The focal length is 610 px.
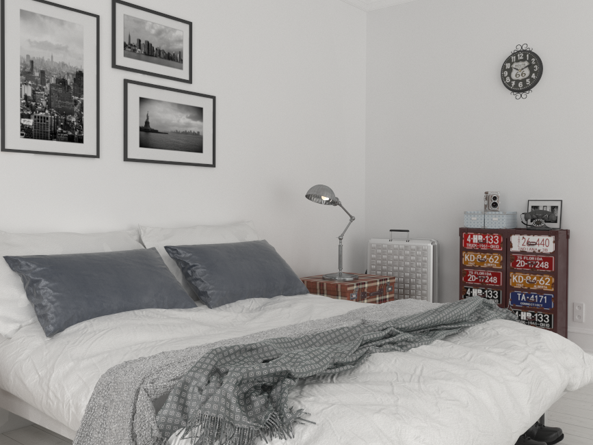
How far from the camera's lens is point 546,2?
4527 mm

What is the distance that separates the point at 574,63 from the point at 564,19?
35 cm

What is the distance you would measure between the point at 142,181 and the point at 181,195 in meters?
0.31

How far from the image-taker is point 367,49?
5566mm

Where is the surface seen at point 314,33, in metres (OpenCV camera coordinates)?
(0.15, -1.56, 4.98)

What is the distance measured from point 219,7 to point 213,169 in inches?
44.1

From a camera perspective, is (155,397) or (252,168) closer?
(155,397)

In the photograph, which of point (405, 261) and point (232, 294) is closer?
point (232, 294)

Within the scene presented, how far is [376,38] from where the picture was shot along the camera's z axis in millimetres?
5500

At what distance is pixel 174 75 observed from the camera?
3.89 metres

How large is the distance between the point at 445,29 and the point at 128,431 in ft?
14.1

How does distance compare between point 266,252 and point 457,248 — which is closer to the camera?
point 266,252

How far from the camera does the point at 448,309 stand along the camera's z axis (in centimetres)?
303

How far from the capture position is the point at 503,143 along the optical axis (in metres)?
4.76

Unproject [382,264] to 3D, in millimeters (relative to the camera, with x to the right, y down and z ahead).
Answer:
(732, 360, 5135)

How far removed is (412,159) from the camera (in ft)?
17.4

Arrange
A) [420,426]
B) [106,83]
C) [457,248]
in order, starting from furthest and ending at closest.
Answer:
[457,248]
[106,83]
[420,426]

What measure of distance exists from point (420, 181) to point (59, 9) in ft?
10.4

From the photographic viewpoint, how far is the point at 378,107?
5499mm

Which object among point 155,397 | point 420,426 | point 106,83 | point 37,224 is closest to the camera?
point 420,426

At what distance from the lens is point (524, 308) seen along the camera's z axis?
14.5ft

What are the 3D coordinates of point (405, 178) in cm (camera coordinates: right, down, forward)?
(96, -39, 534)

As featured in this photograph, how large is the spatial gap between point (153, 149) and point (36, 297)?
1360mm
